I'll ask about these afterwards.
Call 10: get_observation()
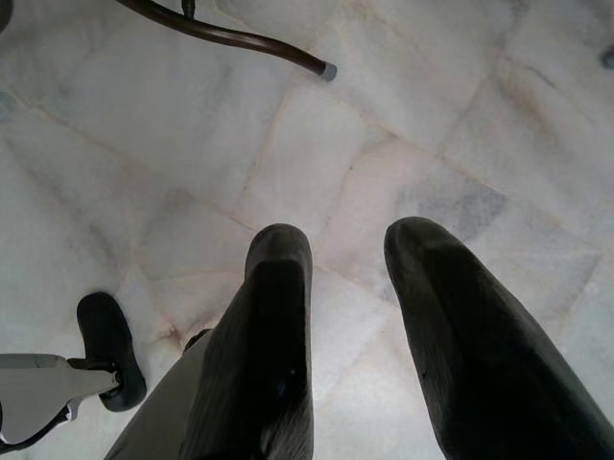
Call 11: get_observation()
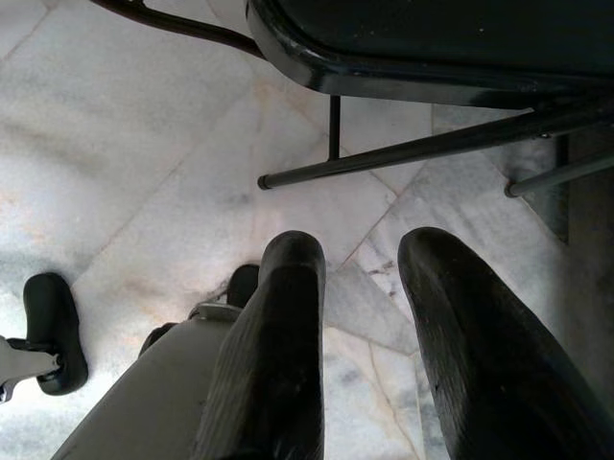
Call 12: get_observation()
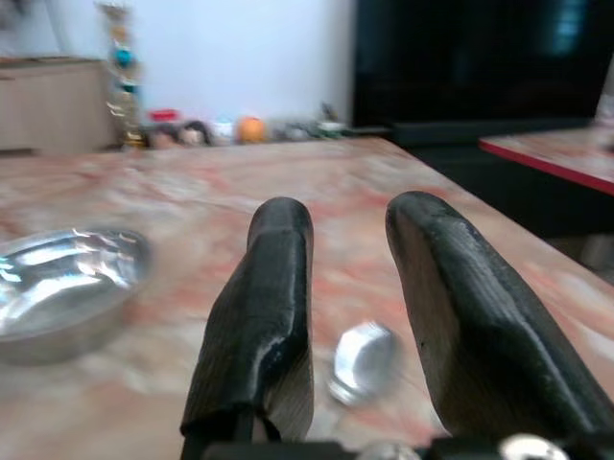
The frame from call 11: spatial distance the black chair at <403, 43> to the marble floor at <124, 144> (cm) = 53.1
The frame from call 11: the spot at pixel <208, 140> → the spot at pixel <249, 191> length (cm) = 10.9
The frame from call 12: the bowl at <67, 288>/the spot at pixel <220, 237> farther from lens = spot at pixel <220, 237>
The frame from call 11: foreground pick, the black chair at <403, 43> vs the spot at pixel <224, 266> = black chair at <403, 43>
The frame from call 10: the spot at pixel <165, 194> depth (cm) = 64.5
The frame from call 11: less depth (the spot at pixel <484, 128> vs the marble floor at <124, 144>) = spot at pixel <484, 128>
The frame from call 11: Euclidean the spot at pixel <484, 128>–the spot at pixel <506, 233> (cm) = 42.1
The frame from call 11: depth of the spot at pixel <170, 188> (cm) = 64.6
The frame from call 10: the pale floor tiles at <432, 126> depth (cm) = 64.9
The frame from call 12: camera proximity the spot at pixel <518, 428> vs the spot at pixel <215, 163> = spot at pixel <518, 428>
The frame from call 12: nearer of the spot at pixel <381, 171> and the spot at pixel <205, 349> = spot at pixel <205, 349>
